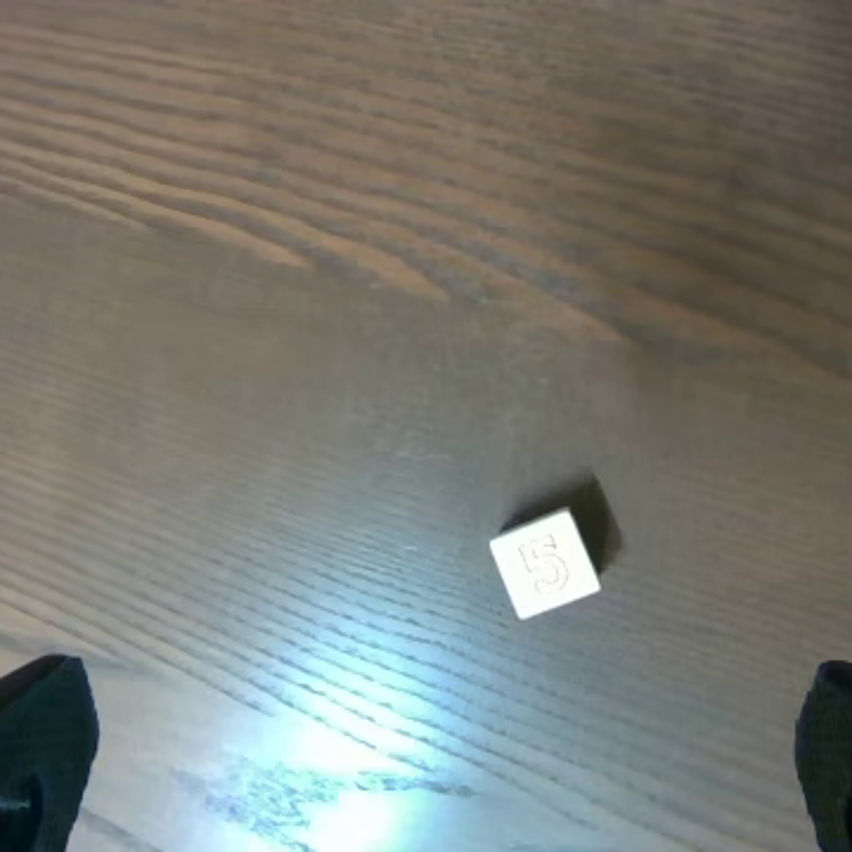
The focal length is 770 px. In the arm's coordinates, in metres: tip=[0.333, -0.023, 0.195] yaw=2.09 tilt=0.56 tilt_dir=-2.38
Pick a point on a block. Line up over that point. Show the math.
Block: at (545, 569)
Going straight down, the gripper lands at: (511, 565)
Error right in the picture ≈ 0.012 m
Error up in the picture ≈ -0.001 m
Picture right, in the arm's axes = (cos(yaw), sin(yaw)) = (cos(2.09), sin(2.09)) = (-0.496, 0.868)
Picture up, in the arm's axes = (-sin(yaw), cos(yaw)) = (-0.868, -0.496)
Move = error right · picture right + error up · picture up = 0.012 · (-0.496, 0.868) + (-0.001) · (-0.868, -0.496) = (-0.005, 0.011) m
New position = tip + move = (0.333, -0.023) + (-0.005, 0.011) = (0.328, -0.012) m
Length of the move = √((-0.005)² + 0.011²) = 0.012 m
Lined up before the move (within 0.02 m)? 0.012 < 0.02, so yes
